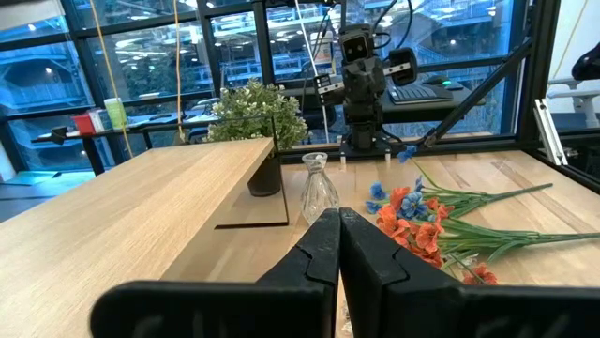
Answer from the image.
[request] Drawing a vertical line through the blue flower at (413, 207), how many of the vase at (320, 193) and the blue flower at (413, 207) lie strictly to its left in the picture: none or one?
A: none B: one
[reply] B
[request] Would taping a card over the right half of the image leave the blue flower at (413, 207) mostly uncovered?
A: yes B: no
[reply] B
